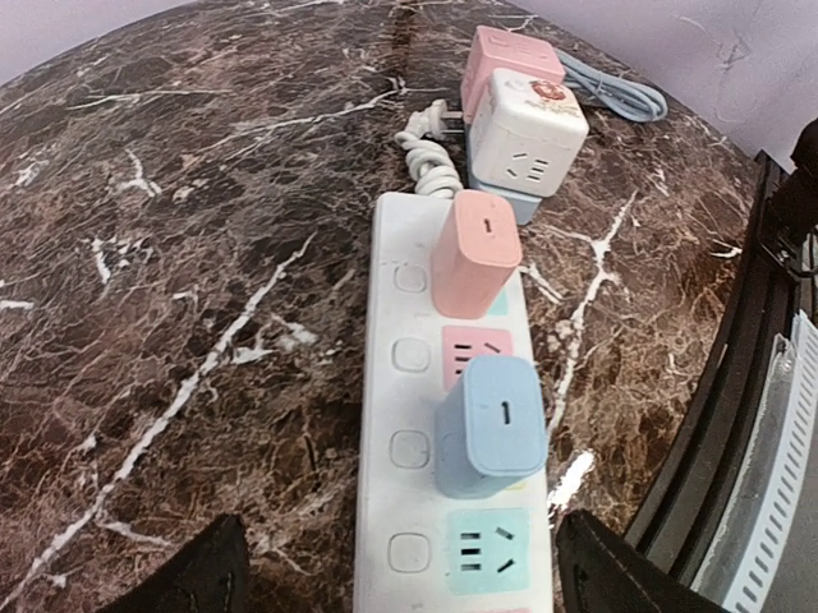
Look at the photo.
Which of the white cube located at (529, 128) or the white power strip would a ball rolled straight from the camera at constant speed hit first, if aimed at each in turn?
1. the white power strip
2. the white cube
1
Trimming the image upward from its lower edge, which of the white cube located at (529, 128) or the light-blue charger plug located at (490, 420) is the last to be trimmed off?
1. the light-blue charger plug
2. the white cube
2
